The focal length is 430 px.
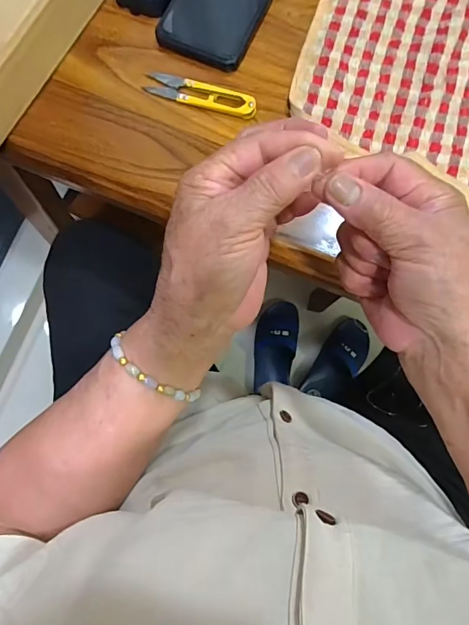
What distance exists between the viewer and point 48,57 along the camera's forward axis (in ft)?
1.199

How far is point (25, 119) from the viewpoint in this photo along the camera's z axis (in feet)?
1.218

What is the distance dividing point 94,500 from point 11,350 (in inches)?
38.18

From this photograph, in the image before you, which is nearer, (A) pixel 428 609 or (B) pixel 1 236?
(A) pixel 428 609

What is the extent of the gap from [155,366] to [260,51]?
0.306 metres

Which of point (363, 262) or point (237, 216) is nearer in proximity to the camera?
point (237, 216)

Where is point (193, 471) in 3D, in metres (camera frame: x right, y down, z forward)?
(-0.029, 0.113, 0.304)

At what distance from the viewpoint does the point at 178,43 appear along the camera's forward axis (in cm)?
37.8

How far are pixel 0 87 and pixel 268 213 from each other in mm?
270

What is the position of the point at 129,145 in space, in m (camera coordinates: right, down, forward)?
(-0.089, -0.141, 0.362)

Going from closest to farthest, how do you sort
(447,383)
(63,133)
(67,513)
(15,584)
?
(15,584) → (447,383) → (67,513) → (63,133)

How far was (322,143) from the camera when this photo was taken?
8.50 inches

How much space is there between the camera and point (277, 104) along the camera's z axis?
365 millimetres

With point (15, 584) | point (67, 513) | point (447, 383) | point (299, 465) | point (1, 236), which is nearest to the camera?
point (15, 584)

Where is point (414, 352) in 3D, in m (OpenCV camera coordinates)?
(0.102, 0.023, 0.242)

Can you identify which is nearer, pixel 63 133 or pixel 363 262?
pixel 363 262

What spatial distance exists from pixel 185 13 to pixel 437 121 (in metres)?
0.237

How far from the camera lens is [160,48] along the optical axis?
38.0 cm

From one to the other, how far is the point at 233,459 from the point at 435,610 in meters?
0.143

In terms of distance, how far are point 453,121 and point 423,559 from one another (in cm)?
32.9

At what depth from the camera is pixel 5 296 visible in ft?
3.547

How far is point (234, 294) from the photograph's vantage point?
0.223 m

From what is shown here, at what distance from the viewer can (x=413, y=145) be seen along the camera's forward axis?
0.353m
